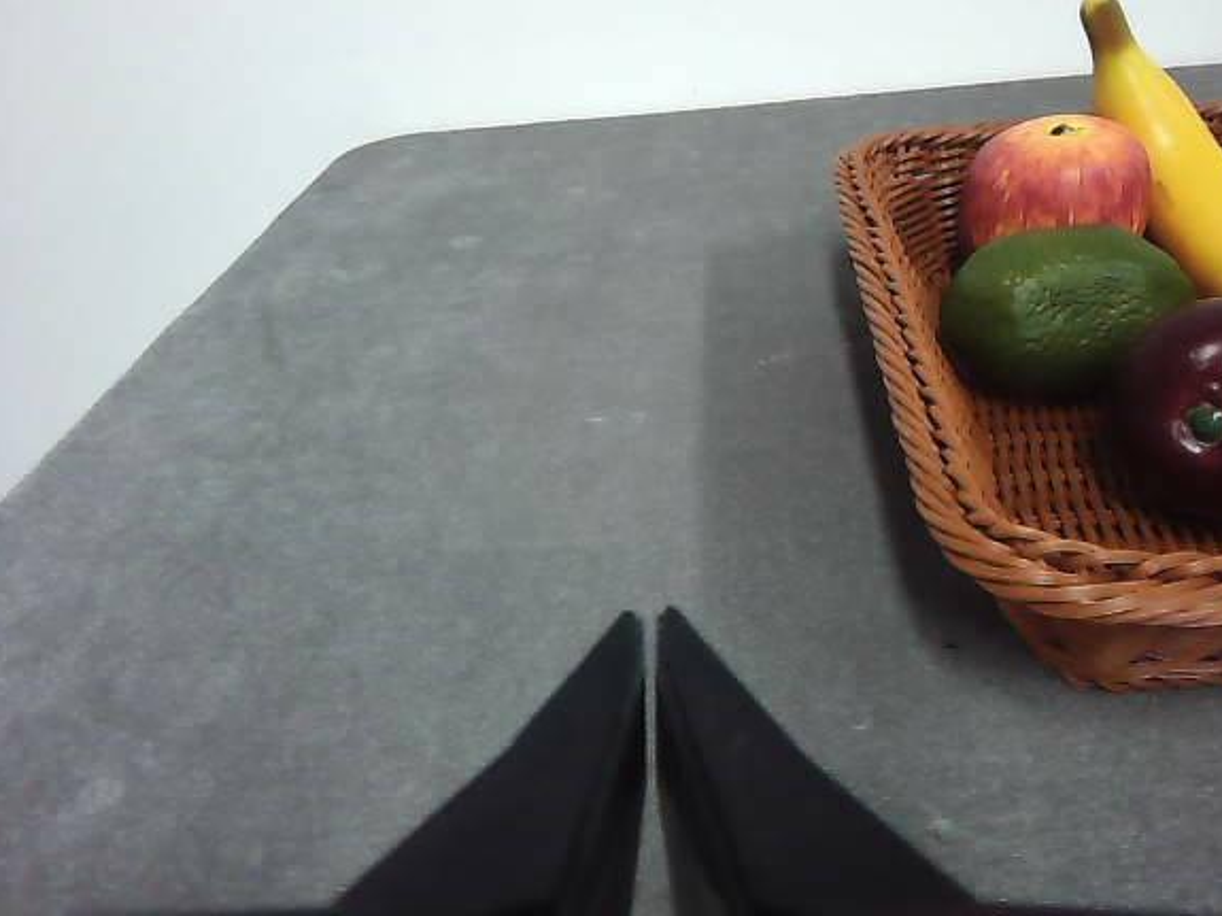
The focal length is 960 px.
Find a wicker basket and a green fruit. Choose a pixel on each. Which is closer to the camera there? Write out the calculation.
Wicker basket: pixel (1129, 596), depth ≈ 19.7 cm
Green fruit: pixel (1048, 304), depth ≈ 30.8 cm
Comparison: 19.7 < 30.8
Answer: wicker basket
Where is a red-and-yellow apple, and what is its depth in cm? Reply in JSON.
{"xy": [1053, 171], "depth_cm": 35.4}
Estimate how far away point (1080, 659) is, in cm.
23.8
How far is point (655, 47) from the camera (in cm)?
67.4
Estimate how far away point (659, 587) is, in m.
0.295
